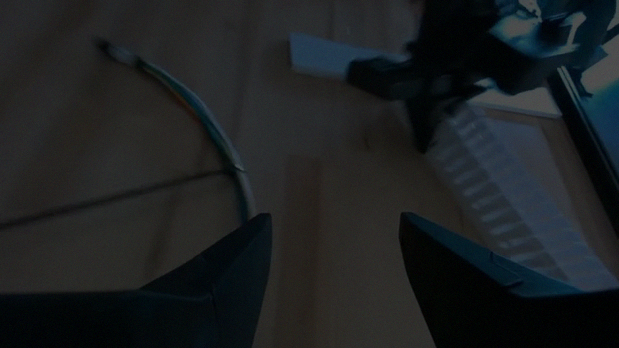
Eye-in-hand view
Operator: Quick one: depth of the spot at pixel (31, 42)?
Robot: 24.0 centimetres
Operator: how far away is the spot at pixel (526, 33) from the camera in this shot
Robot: 22.4 centimetres
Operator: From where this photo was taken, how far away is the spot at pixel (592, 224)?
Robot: 36.6 centimetres
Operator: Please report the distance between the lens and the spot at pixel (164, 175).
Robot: 22.7 centimetres
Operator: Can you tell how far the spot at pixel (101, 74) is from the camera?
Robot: 24.7 centimetres
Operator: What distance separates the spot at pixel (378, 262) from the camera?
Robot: 25.3 centimetres
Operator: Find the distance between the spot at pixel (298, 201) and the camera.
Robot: 25.4 centimetres
